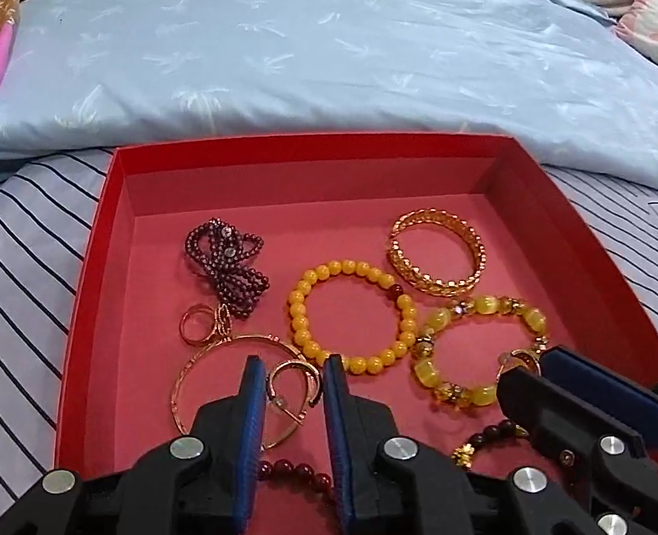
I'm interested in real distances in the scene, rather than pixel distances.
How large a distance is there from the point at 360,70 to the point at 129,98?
17.7cm

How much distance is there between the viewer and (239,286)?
19.4 centimetres

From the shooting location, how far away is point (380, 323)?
20.1 cm

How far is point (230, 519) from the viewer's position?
0.062m

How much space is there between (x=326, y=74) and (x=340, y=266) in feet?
0.540

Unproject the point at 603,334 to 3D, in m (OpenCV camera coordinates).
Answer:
(0.142, 0.035, 0.183)

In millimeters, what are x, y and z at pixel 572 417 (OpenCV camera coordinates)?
(70, 43, 101)

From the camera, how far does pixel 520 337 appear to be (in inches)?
8.01

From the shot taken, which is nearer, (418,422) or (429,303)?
(418,422)

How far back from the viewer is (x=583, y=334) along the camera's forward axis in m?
0.197

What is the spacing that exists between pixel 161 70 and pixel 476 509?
321 mm

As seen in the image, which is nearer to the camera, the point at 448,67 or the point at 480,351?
the point at 480,351

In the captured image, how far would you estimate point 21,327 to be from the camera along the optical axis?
17.0 cm

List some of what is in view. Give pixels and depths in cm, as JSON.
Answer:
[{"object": "red cardboard tray", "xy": [306, 146], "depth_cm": 22.1}]

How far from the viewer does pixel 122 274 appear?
0.191 metres

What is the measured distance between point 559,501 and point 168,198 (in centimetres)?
22.4

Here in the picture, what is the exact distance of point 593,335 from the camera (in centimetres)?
19.1

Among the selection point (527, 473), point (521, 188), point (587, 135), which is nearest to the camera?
point (527, 473)
